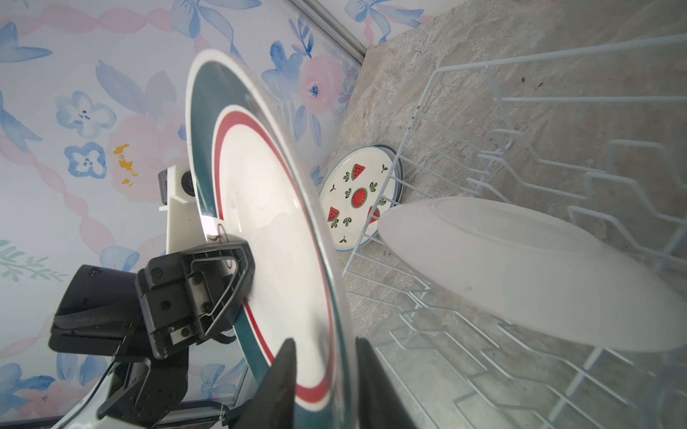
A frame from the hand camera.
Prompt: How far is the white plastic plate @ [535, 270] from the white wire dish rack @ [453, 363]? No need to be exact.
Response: Roughly 21 centimeters.

